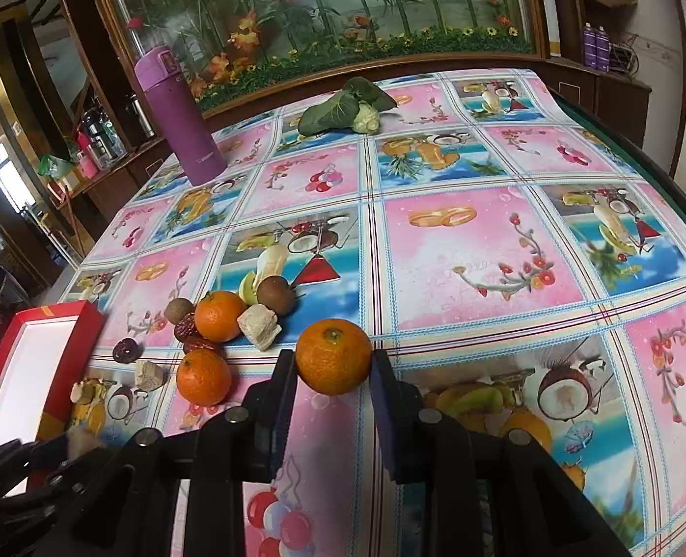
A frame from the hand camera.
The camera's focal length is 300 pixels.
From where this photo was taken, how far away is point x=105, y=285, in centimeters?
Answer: 29.5
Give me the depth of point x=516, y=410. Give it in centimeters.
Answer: 11.8
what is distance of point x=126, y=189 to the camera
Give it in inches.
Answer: 47.7
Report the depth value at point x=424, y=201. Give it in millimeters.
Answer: 240
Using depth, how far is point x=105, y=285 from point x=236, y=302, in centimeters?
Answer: 25.7
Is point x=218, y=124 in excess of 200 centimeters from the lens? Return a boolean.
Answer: false
